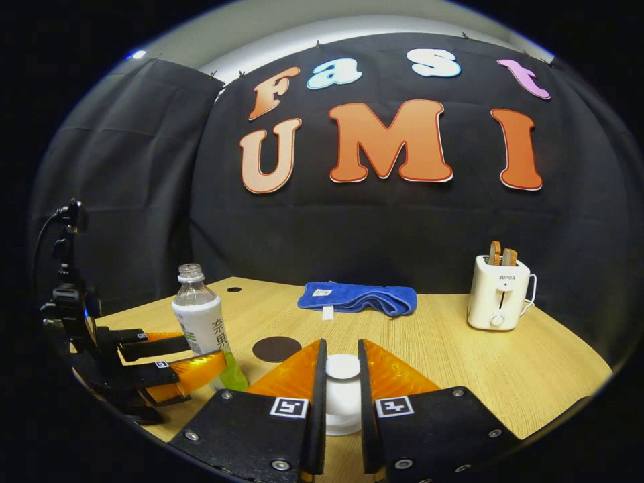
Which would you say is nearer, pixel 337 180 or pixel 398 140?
pixel 398 140

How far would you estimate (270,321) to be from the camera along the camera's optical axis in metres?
0.48

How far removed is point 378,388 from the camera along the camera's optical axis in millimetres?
80

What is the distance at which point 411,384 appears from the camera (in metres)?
0.08

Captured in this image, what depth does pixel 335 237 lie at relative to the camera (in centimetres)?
66.5

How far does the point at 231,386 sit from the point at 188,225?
0.98m

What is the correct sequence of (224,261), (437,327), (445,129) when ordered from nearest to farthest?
1. (437,327)
2. (445,129)
3. (224,261)

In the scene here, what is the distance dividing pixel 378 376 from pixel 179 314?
0.19 metres

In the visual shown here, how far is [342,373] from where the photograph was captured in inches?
4.06

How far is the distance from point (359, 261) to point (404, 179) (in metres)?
0.31

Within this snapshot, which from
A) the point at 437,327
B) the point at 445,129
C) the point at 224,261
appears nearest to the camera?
the point at 437,327

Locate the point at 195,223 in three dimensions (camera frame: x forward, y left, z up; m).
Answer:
(0.958, 0.651, 0.110)

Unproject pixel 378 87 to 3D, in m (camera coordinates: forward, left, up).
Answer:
(0.539, -0.177, 0.611)

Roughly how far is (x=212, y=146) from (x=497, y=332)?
4.527ft

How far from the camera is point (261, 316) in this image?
1.675ft

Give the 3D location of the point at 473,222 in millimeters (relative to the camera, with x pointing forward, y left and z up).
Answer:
(472, -406, 62)

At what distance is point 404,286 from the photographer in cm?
60.0

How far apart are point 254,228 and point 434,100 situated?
814 millimetres

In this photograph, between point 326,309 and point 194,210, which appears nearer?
point 326,309

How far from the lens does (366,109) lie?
1.848ft

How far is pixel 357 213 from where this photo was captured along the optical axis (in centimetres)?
62.2

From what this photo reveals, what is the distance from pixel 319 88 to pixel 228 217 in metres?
0.71
